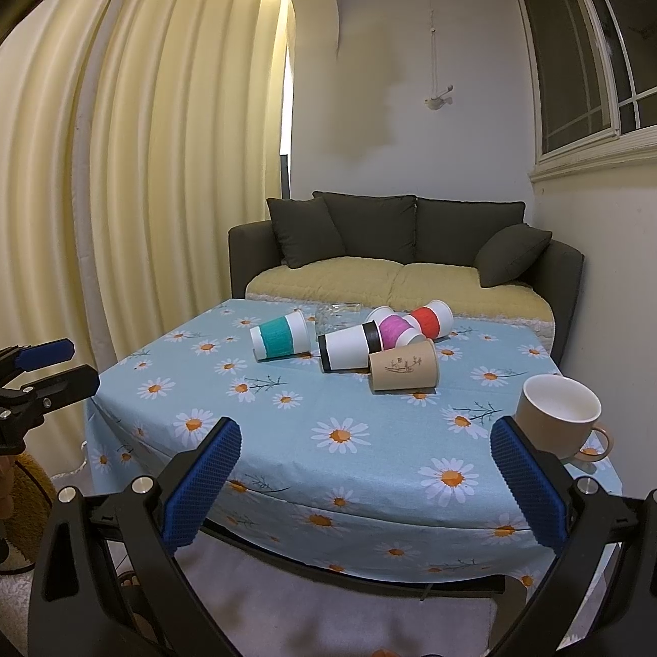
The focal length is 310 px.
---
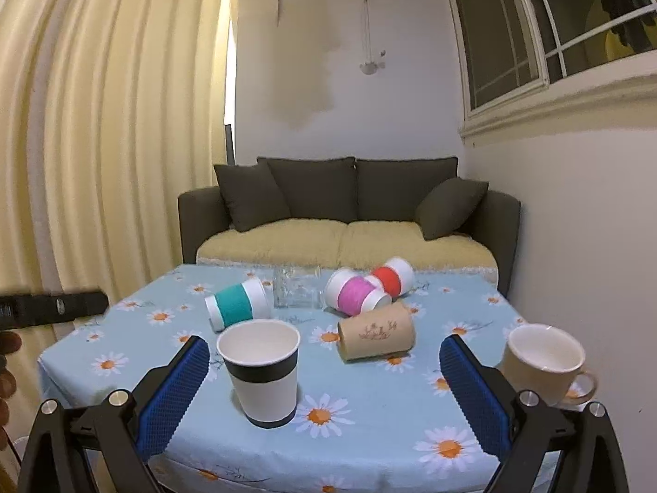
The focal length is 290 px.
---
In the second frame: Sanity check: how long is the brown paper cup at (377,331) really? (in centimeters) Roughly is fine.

About 10 centimeters, I think.

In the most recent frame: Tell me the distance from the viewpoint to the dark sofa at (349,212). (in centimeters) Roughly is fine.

About 147 centimeters.

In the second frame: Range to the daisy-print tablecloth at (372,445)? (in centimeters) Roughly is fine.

22 centimeters.

